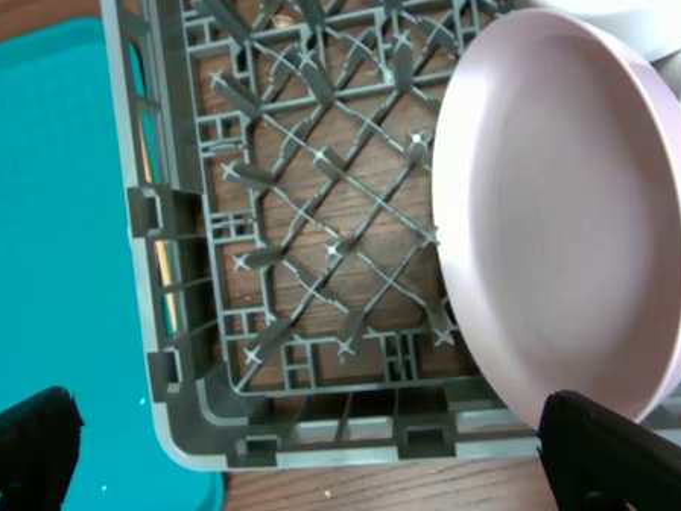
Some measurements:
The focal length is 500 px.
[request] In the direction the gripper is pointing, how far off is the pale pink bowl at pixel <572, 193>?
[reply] 5.2 in
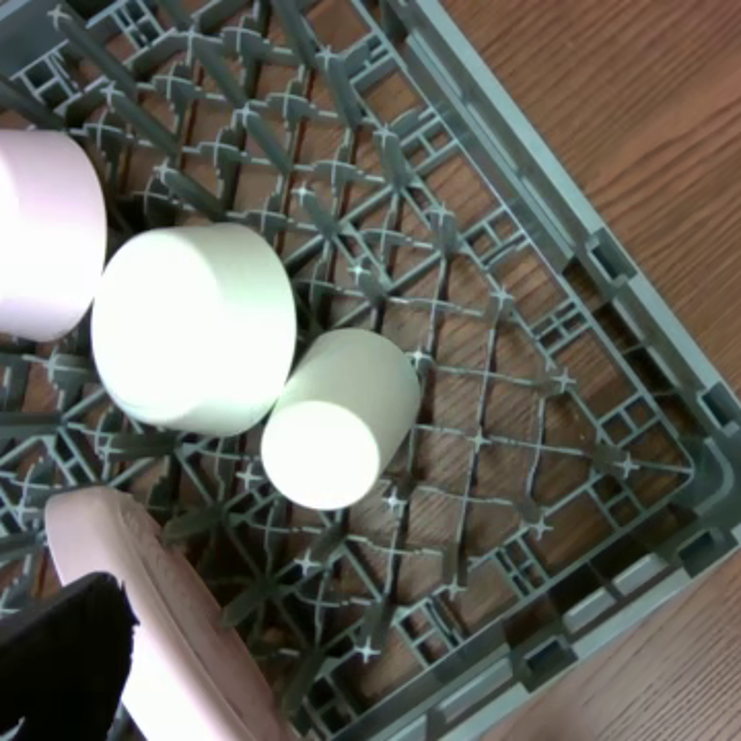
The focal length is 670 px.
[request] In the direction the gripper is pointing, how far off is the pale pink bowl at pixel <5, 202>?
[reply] 10.0 in
